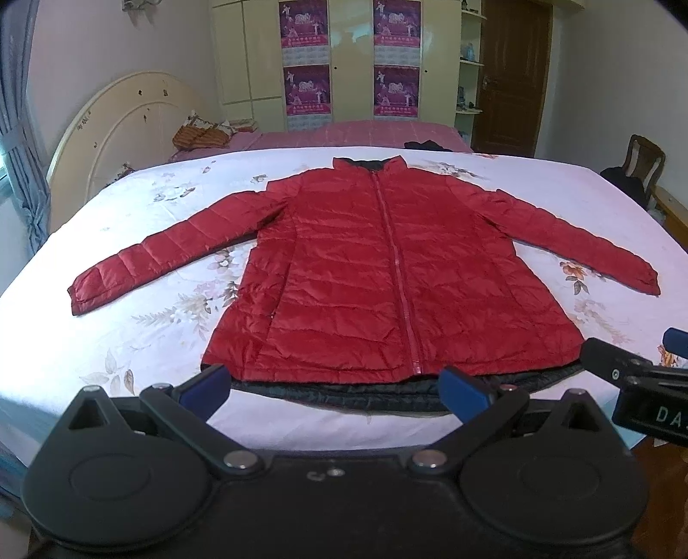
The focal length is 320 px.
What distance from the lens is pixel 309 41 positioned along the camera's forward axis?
191.8 cm

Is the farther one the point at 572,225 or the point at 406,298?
the point at 572,225

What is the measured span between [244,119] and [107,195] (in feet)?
6.512

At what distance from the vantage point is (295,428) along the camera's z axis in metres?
0.281

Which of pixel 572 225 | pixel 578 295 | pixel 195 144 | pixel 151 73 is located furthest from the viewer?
pixel 195 144

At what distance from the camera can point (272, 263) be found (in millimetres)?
438

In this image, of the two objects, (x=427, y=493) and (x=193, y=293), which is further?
(x=193, y=293)

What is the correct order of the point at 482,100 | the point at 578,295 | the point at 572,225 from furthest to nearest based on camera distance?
the point at 482,100 > the point at 572,225 > the point at 578,295

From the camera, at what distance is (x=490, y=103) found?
2505 millimetres

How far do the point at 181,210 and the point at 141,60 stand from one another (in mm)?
1406

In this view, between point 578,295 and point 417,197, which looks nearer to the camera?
point 578,295

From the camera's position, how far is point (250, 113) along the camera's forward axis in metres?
2.320

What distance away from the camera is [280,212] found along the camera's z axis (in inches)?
22.13

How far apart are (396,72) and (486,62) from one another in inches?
41.59

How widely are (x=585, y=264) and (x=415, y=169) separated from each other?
0.434 metres

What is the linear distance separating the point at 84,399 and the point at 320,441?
235 millimetres

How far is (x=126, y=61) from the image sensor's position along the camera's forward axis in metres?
1.046

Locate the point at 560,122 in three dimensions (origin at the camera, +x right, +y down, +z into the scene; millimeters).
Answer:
(2244, -1717, 2332)

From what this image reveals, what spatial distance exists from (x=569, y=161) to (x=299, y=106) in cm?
257.2

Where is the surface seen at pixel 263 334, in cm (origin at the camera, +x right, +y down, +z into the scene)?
(-8.5, 4.8, 35.7)

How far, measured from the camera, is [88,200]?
100.2 centimetres

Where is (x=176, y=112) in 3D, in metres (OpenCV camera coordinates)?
(-1.005, -1.115, 1.577)

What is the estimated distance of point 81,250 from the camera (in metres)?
0.524
